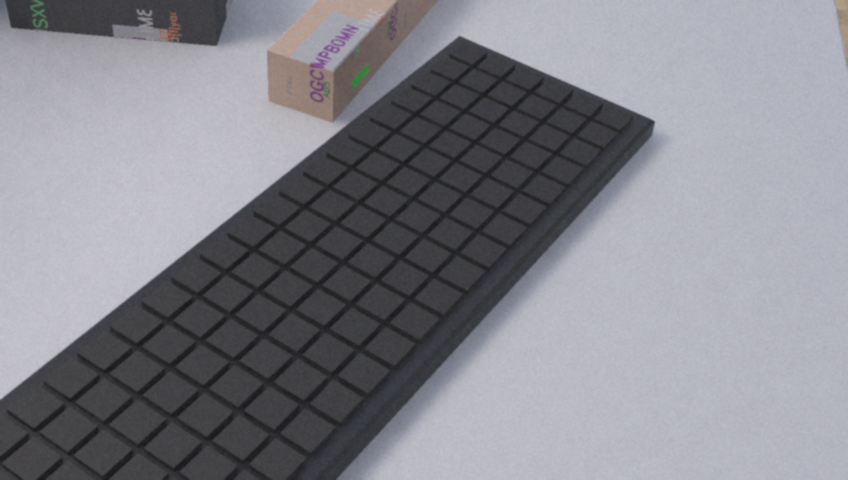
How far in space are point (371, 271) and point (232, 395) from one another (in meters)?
0.09

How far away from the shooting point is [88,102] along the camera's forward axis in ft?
2.14

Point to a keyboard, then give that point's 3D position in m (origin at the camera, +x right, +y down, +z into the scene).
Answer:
(328,286), at (-0.043, 0.021, 0.538)

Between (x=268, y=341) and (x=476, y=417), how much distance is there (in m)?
0.10

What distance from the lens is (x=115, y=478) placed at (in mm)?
456

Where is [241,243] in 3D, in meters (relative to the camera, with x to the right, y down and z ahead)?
(-0.086, 0.002, 0.558)

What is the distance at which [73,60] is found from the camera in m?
0.68

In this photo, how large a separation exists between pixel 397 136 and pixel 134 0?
7.22 inches

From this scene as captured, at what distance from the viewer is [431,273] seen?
0.55m

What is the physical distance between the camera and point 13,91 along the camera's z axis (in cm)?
65.5

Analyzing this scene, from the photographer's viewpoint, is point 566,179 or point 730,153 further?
point 730,153

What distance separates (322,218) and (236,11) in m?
0.21

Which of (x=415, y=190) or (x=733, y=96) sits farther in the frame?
(x=733, y=96)

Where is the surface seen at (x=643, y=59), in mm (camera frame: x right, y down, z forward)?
(133, -109, 717)

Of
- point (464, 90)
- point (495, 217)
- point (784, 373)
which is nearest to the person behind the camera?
point (784, 373)

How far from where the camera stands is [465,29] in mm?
728

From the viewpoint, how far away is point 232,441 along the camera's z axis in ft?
1.55

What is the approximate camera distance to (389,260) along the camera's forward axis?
553 mm
